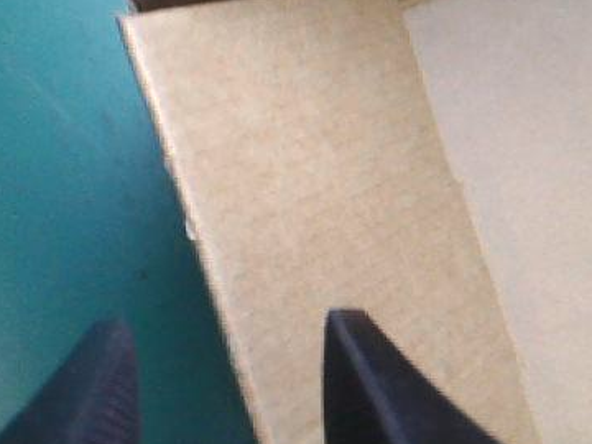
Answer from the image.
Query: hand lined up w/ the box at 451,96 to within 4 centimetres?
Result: no
